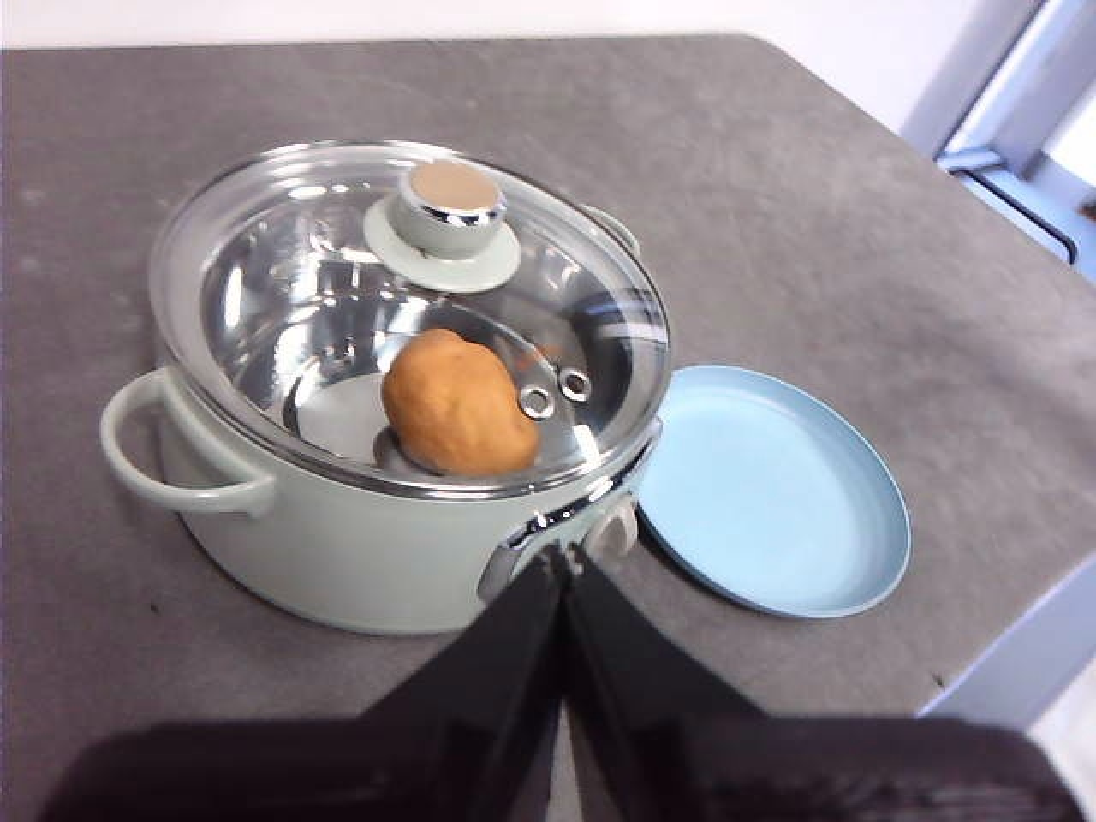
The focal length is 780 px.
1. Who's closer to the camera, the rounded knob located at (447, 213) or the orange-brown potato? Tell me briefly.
The rounded knob is in front.
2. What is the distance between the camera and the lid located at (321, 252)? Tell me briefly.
Close to 16.9 inches.
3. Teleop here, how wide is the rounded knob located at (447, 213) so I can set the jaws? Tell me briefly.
1.7 inches, roughly.
